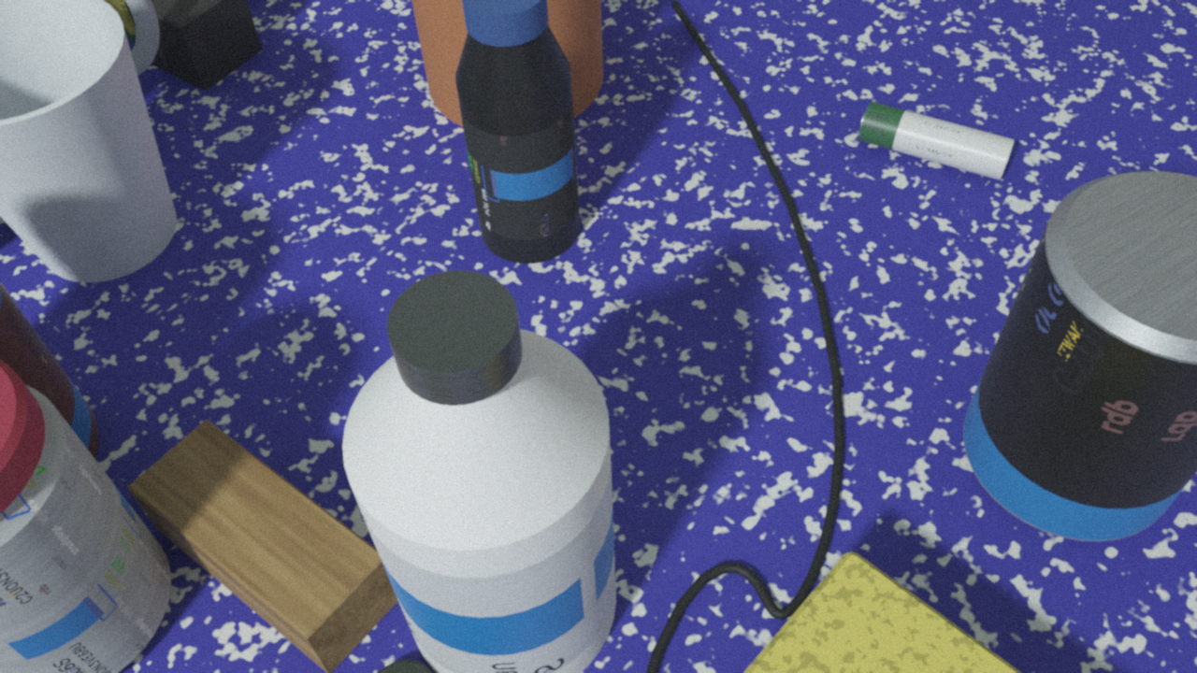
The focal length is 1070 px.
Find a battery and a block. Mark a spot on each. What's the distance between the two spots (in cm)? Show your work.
Battery: pixel (935, 140), depth: about 47.6 cm
Block: pixel (267, 544), depth: about 34.5 cm
Difference across the image: about 29.8 cm
Depth difference = 47.6 - 34.5 = 13.1 cm
Straight-line distance = sqrt(difference across the image^2 + depth difference^2) = sqrt(29.8^2 + 13.1^2) = 32.6 cm
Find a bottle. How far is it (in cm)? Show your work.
Position in the image: (486, 483)
Opposite edges: (348, 478), (611, 467)
Span in pixels = sqrt((611 - 348)^2 + (478 - 467)^2) = 263 px
Physical span: about 6.7 cm
Depth = focal length * physical span / span in pixels = 1070 * 6.7 / 263 = 27.3 cm
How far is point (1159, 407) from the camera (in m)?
0.30
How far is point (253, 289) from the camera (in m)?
0.45
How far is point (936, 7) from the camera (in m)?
0.56
